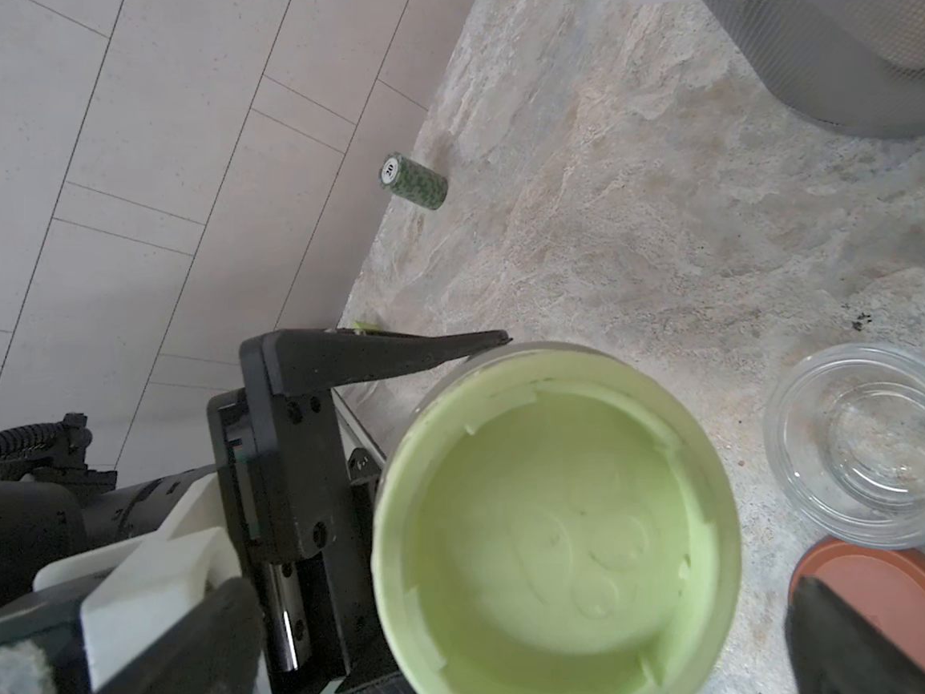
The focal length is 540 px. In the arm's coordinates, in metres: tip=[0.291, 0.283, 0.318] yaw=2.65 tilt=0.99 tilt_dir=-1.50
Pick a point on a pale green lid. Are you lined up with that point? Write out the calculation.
Pale green lid: at (555, 550)
Going straight down, the gripper lands at: (626, 576)
Offset right in the image ~ -0.014 m
Offset up in the image ~ 0.005 m
Image right, in the arm's axes = (cos(yaw), sin(yaw)) = (cos(2.65), sin(2.65)) = (-0.882, 0.472)
Image up, in the arm's axes = (-sin(yaw), cos(yaw)) = (-0.472, -0.882)
Move = offset right * image right + offset up * image up = -0.014 * (-0.882, 0.472) + 0.005 * (-0.472, -0.882) = (0.010, -0.011) m
New position = tip + move = (0.291, 0.283) + (0.010, -0.011) = (0.301, 0.272) m
Distance to move = sqrt(0.010**2 + (-0.011)**2) = 0.015 m
Lined up (within 0.02 m)? 0.015 < 0.02, so yes
